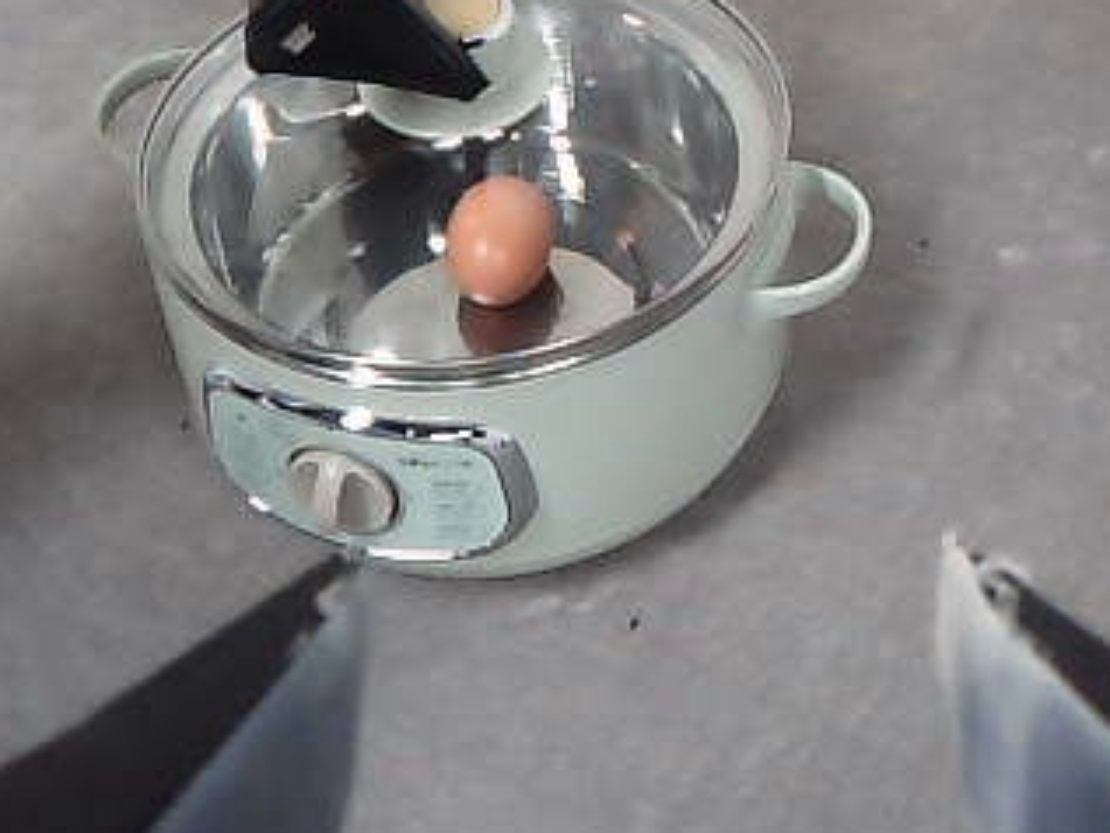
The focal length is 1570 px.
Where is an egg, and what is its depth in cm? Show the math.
Position in the image: (505, 232)
Endpoints: (492, 309), (506, 177)
Apparent span = sqrt((506 - 492)**2 + (309 - 177)**2) = 133 px
True span ~ 5.4 cm
Distance from the camera = focal length * true span / apparent span = 1570 * 5.4 / 133 = 63.7 cm
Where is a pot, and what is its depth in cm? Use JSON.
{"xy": [583, 453], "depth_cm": 54.1}
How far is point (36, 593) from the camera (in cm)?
60.7
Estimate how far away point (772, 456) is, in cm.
64.6
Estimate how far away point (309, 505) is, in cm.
53.7
